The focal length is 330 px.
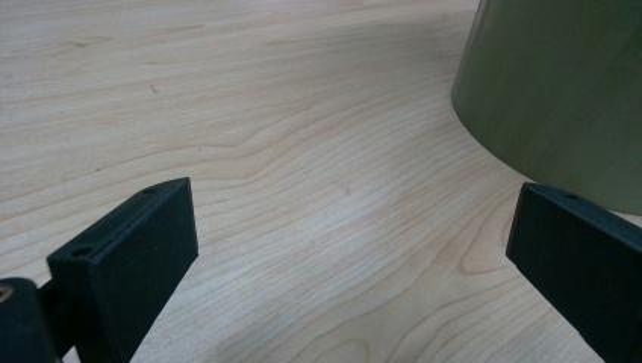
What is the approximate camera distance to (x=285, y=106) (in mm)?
211

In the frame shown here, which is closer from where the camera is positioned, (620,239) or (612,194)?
(620,239)

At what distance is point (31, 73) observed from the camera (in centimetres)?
21.2

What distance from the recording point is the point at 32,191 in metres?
0.15

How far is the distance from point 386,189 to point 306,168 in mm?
43

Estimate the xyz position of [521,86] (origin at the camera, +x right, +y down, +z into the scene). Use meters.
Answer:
(0.104, -0.050, 0.170)

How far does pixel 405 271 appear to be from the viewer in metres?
0.14

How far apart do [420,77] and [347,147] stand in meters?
0.11

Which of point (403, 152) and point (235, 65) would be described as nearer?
point (403, 152)

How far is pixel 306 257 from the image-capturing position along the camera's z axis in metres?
0.14

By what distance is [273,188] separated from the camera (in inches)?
6.39

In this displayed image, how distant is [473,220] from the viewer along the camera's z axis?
160 millimetres

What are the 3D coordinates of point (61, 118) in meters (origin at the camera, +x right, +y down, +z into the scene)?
(-0.146, -0.036, 0.184)

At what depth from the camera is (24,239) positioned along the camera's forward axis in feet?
0.43

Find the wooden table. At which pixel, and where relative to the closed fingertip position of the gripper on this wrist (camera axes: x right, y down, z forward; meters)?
(249, 136), offset (-0.051, -0.033, 0.074)

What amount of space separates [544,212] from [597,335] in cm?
2.8

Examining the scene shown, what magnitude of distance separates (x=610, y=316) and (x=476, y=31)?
18.1 cm

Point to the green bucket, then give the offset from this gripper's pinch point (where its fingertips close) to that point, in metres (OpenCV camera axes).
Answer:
(560,83), offset (0.105, -0.054, 0.042)

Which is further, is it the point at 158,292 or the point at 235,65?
the point at 235,65
